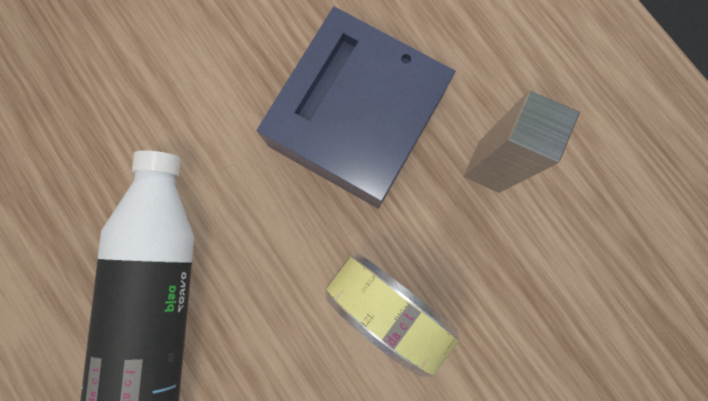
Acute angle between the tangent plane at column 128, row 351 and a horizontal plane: 17 degrees
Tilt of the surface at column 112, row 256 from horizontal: 18 degrees
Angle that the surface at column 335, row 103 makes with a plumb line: 90 degrees
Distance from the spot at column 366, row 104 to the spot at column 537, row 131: 0.114 metres
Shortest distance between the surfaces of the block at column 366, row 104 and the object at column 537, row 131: 0.041 metres
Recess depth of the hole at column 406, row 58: 0.007 metres
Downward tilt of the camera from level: 82 degrees
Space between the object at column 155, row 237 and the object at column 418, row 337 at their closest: 0.094 metres
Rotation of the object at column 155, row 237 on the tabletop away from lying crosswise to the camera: 88 degrees
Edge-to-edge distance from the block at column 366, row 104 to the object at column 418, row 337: 0.037 metres
